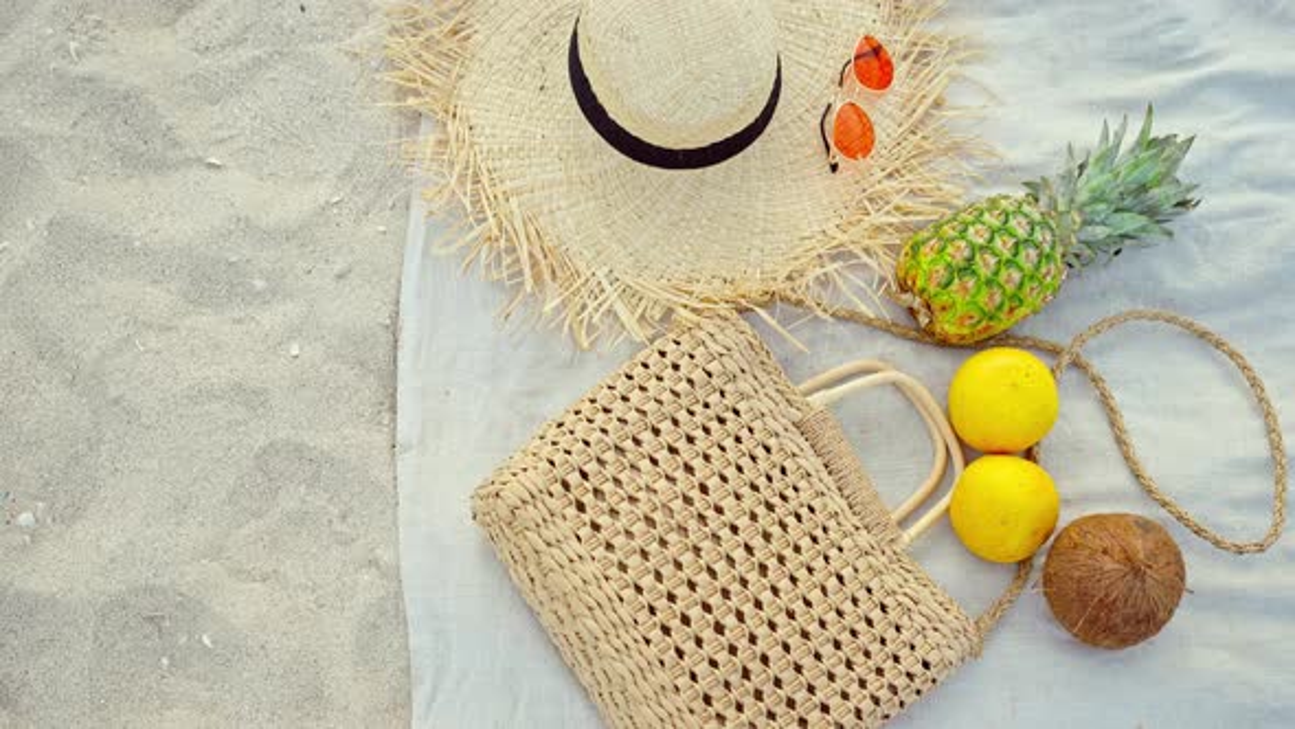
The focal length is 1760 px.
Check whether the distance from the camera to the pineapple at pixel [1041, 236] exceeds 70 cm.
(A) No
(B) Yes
B
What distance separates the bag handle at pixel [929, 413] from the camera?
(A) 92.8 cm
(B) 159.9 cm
B
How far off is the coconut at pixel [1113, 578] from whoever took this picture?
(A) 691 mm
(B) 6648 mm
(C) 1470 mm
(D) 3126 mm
C
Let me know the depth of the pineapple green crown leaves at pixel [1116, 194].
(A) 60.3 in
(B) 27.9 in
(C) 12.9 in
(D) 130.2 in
A
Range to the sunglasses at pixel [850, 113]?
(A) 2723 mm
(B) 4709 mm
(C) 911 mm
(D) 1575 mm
D
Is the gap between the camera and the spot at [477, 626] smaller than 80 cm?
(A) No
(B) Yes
A
